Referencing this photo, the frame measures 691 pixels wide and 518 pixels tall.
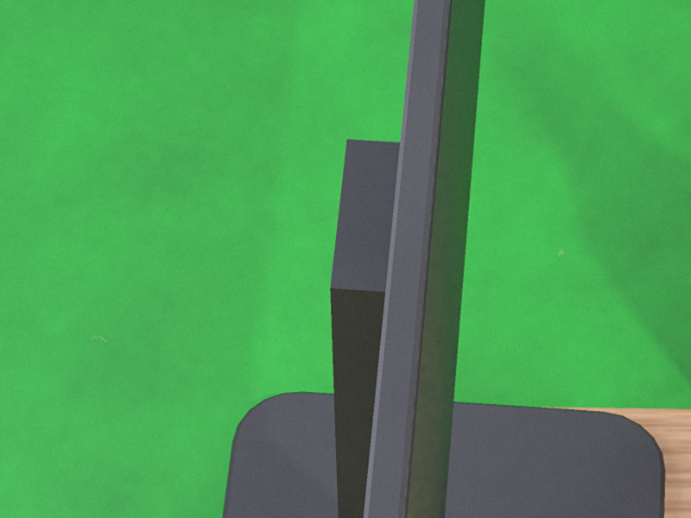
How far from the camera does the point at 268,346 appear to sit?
1.139m

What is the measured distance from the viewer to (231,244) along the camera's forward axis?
1.169m

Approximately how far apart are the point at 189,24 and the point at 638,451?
29.5 cm

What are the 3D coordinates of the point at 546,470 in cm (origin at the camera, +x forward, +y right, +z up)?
(108.9, 7.8, -8.3)

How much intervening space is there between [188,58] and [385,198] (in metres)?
0.412

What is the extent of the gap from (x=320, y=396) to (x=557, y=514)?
0.107 m

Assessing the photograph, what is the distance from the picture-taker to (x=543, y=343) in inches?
44.79

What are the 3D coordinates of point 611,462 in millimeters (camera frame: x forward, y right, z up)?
(1091, 104, -79)

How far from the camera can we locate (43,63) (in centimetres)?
122.7

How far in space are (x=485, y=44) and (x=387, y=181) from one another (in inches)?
15.95

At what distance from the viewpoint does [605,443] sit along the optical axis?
43.15 inches

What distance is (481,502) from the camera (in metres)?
1.081

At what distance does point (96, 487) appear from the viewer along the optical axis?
1.102 m

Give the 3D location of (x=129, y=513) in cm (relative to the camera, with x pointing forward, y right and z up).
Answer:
(109.4, -8.5, -9.9)

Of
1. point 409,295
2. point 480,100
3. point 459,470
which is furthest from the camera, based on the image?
point 480,100

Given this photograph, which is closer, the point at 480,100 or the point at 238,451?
the point at 238,451

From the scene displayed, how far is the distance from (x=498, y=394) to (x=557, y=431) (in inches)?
1.38

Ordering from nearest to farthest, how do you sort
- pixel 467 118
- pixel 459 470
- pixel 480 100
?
pixel 467 118 < pixel 459 470 < pixel 480 100

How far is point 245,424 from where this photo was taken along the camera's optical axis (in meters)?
1.104

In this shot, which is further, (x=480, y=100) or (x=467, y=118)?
(x=480, y=100)

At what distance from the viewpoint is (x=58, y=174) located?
3.909ft

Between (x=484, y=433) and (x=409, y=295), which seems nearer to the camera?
(x=409, y=295)

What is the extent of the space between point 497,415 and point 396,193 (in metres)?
0.498
